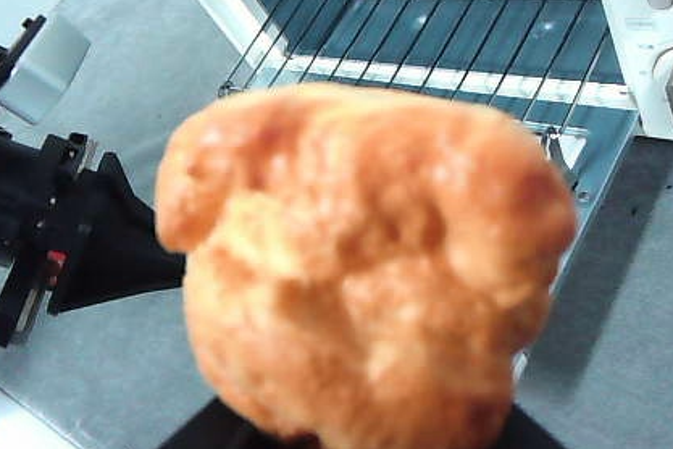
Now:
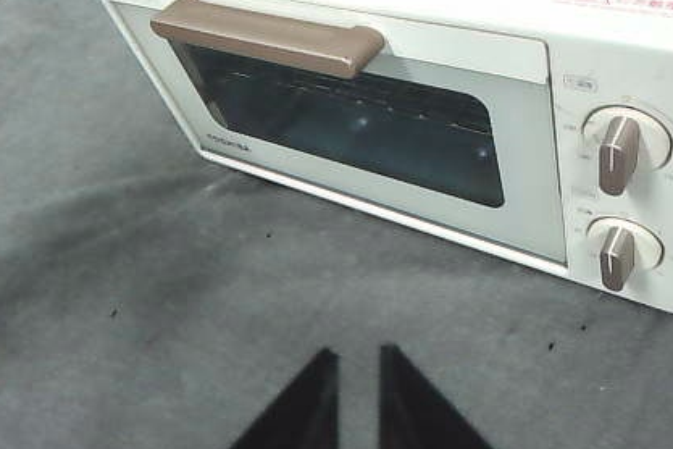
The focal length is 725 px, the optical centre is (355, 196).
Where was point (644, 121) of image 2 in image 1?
out of view
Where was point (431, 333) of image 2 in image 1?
hidden
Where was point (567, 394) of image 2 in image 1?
[654, 256]
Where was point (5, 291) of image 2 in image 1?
hidden
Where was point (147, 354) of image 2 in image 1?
hidden
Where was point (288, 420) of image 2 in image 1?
on the gripper
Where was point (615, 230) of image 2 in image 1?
out of view
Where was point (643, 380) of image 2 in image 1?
out of view
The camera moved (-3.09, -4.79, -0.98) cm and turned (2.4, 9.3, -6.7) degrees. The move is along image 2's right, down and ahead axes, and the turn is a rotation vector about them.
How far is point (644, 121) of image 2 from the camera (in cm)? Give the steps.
Same point in image 1: out of view, so can't triangulate
Depth by eye ≈ 29.1 cm
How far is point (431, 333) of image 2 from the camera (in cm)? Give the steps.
Same point in image 1: hidden, so can't triangulate
Depth by eye ≈ 44.3 cm
